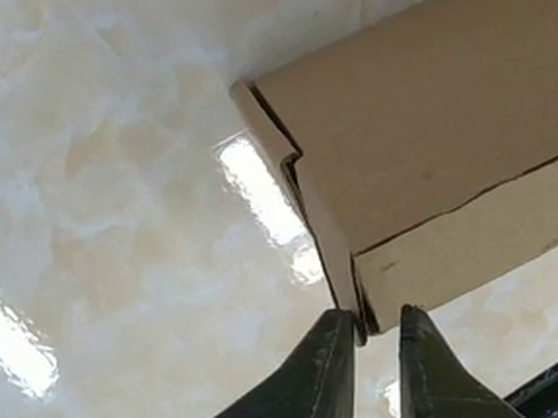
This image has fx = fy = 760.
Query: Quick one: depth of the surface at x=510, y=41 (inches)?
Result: 7.8 inches
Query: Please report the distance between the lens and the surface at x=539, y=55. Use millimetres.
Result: 185 millimetres
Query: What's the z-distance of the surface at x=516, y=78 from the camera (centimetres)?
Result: 17.9 centimetres
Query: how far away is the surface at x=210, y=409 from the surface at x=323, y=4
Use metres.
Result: 0.153 metres
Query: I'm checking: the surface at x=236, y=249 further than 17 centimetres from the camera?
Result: yes
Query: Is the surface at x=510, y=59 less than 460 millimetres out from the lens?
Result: yes
